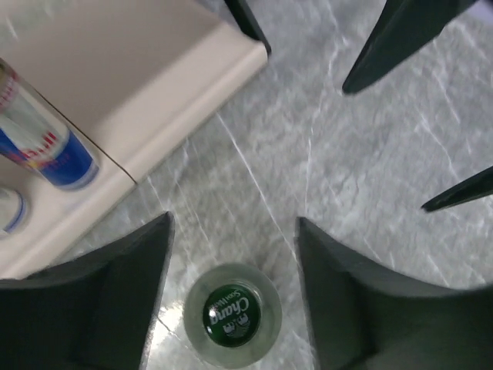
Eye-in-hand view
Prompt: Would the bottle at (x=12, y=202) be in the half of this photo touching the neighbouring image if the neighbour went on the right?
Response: no

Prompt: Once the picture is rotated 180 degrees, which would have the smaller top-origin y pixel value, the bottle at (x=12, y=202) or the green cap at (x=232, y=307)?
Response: the green cap

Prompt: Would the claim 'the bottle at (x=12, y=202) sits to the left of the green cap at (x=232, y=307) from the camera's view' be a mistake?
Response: no

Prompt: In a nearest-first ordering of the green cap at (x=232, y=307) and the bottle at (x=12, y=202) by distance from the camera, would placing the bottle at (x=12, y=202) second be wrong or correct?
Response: correct

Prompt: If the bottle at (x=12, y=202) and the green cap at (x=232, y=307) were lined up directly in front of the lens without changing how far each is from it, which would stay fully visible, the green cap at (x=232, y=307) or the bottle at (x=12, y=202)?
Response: the green cap

